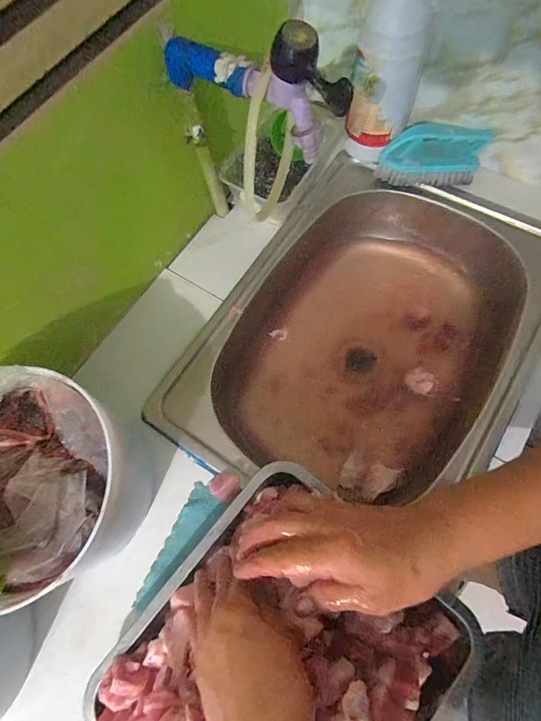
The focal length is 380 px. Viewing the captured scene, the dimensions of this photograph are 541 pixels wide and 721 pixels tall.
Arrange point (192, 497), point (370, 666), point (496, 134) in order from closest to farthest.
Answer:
point (370, 666) → point (192, 497) → point (496, 134)

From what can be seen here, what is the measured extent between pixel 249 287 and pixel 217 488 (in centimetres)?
27.4

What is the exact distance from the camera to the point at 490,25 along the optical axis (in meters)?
0.436

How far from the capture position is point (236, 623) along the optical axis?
10.58 inches

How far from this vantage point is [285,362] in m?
0.602

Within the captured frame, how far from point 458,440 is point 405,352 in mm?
149

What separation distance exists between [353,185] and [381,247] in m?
0.117

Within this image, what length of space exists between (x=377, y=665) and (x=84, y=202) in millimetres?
568

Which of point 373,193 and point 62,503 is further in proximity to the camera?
point 373,193

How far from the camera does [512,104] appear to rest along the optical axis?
0.487 metres

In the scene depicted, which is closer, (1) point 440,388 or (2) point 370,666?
(2) point 370,666

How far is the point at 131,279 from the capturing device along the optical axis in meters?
0.548

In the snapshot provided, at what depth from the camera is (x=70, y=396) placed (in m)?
0.368

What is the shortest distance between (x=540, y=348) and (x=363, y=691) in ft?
1.381

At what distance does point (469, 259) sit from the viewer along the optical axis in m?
0.602

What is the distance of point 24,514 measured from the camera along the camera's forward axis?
32.9cm

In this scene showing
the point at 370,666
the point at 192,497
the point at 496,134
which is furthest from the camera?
the point at 496,134

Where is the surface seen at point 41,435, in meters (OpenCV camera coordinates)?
(-0.222, 0.073, 0.370)

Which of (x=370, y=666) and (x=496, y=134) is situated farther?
(x=496, y=134)

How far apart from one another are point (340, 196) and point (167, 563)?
0.546m

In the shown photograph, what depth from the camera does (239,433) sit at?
0.544 m

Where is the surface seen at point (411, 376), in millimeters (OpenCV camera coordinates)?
(214, 24, 578)

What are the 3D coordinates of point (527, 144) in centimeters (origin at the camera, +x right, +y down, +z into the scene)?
(34.4, -28.9, 51.1)
